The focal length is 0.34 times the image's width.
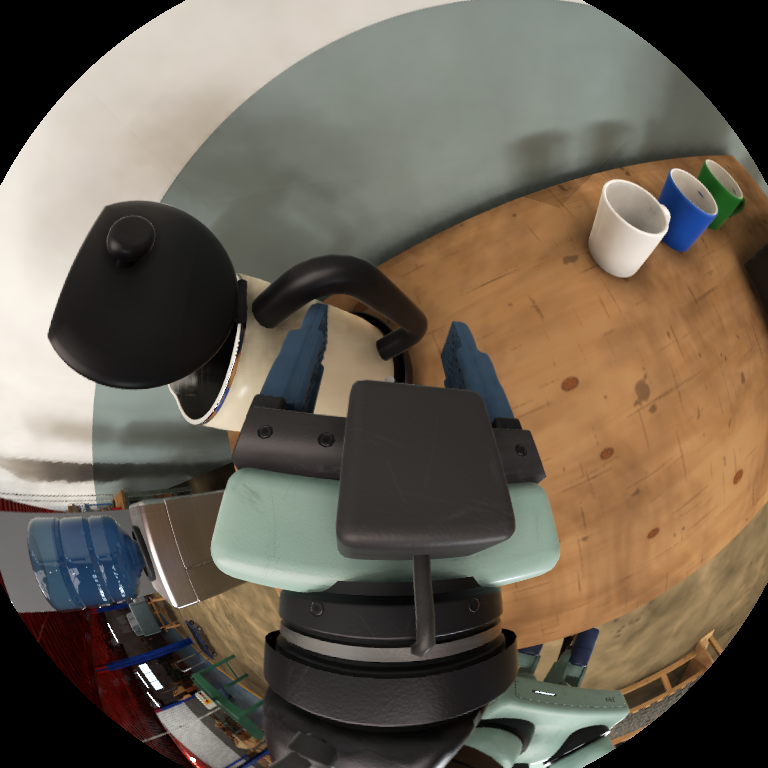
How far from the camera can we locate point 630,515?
6.80 inches

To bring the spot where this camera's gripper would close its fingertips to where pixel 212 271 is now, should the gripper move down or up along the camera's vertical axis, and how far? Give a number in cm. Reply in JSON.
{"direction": "up", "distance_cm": 2.9}

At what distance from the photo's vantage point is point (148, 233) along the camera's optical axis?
0.209 ft

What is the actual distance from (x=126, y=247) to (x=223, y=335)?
6.8cm

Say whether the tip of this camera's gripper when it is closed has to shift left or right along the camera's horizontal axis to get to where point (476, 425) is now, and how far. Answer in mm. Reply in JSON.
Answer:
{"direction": "right", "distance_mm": 17}

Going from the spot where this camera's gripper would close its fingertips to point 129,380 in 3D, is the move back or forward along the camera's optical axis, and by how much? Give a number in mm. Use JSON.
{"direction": "back", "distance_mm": 87}

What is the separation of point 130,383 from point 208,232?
104 millimetres

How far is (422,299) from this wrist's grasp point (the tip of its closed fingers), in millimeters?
184

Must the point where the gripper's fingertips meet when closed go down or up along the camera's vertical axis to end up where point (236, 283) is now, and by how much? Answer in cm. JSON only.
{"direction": "up", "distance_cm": 2.7}

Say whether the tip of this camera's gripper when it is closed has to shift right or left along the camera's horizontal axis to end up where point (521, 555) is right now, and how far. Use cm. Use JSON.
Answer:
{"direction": "right", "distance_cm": 3.2}

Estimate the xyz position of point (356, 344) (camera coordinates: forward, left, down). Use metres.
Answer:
(0.232, 0.025, -0.036)

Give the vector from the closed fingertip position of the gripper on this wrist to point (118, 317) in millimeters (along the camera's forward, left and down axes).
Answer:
(-91, 111, 5)

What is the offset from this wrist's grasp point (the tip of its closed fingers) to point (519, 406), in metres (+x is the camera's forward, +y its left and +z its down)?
(0.098, -0.143, 0.056)

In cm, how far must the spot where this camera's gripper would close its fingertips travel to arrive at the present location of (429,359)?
15.8

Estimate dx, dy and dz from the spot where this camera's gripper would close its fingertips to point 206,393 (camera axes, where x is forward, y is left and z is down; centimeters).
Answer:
(5.5, 17.3, 4.1)

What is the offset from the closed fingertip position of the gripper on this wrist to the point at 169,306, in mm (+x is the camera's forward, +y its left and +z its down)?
(-69, 100, -3)

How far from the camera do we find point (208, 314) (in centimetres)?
10.6

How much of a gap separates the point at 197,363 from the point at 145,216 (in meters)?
0.093

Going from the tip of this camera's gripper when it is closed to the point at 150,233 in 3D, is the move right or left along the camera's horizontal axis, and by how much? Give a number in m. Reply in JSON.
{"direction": "left", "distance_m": 0.101}

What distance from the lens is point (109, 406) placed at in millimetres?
397
